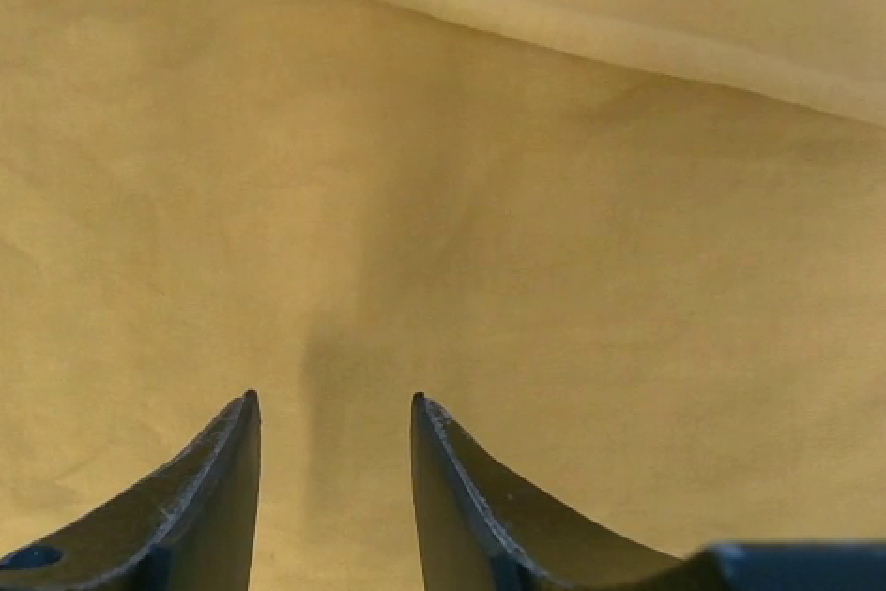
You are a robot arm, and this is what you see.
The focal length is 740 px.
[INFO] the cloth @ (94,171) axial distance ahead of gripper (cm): 6.5
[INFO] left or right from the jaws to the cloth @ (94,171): left
